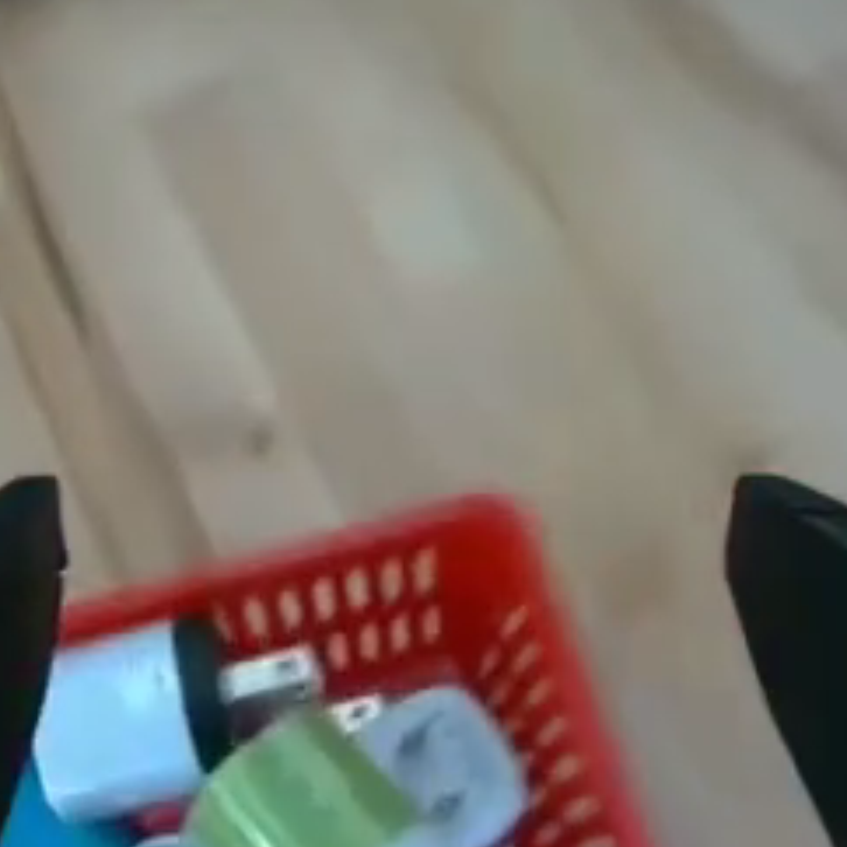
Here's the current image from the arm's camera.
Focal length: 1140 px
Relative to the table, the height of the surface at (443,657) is 0.028m.
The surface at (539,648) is 0.051m above the table.
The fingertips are 0.152m off the table.
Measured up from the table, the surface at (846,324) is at 0.000m.
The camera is 0.256m above the table.
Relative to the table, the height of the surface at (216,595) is 0.055m.
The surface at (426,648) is 0.029m above the table.
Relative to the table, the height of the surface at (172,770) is 0.063m.
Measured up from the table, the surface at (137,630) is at 0.056m.
